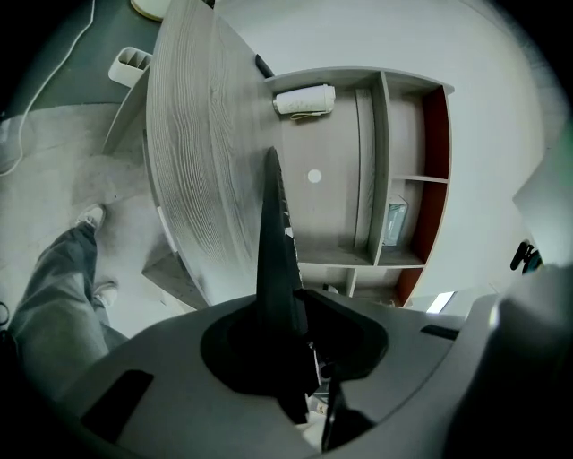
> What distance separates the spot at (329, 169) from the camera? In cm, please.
47 cm.
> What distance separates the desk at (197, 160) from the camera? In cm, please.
15 cm.
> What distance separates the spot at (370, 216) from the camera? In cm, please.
48 cm.
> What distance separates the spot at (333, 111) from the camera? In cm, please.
38 cm.
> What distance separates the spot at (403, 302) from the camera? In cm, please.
48 cm.
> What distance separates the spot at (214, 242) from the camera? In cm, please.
19 cm.
